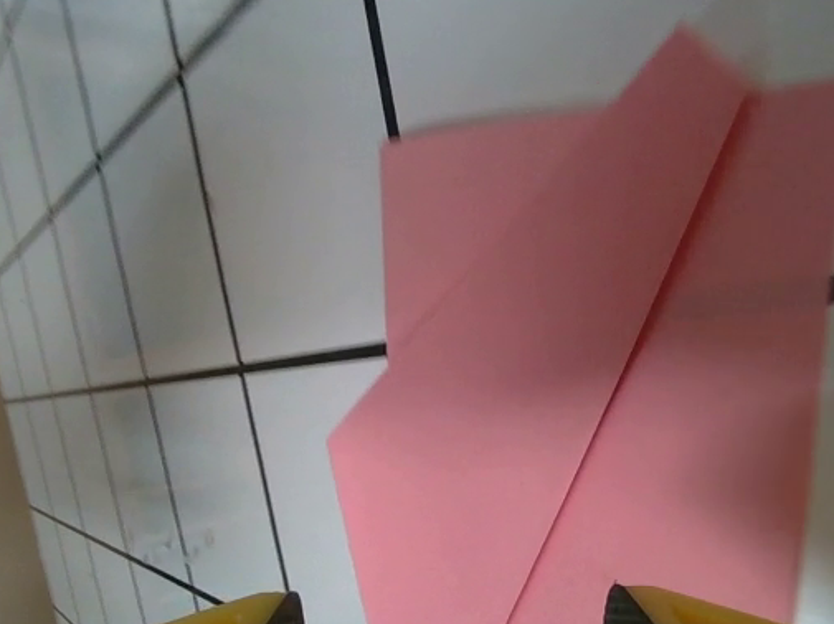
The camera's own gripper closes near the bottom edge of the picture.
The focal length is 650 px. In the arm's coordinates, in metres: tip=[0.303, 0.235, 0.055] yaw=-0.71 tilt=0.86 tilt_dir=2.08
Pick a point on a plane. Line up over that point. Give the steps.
Plane: pixel (606, 425)
Where the gripper would land: (622, 533)
Error right in the image ≈ -0.003 m
Error up in the image ≈ 0.021 m
Image right, in the arm's axes = (cos(yaw), sin(yaw)) = (cos(-0.71), sin(-0.71)) = (0.758, -0.652)
Image up, in the arm's axes = (-sin(yaw), cos(yaw)) = (0.652, 0.758)
Move = error right × image right + error up × image up = -0.003 × (0.758, -0.652) + 0.021 × (0.652, 0.758) = (0.011, 0.018) m
Goal = tip + move = (0.303, 0.235) + (0.011, 0.018) = (0.314, 0.253) m
Length of the move = √(0.011² + 0.018²) = 0.021 m
Lined up before moving (within 0.02 m)? 0.021 ≥ 0.02, so no
